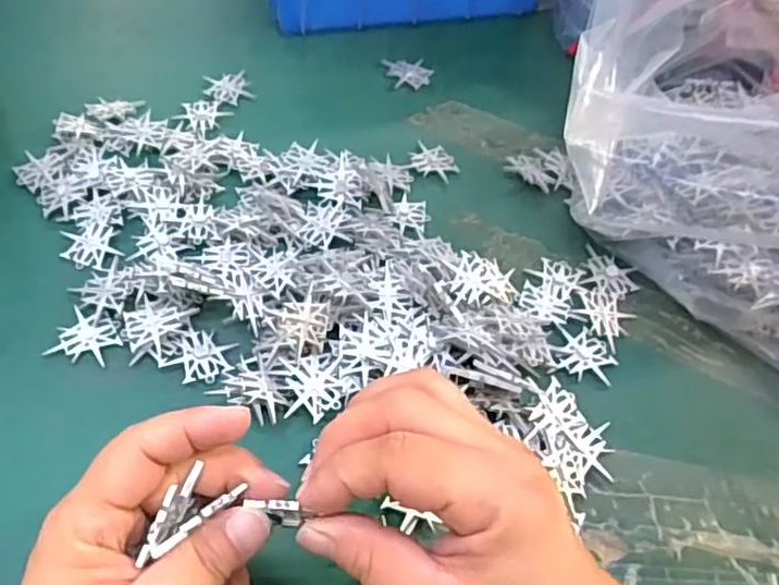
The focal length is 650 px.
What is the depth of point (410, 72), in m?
0.493
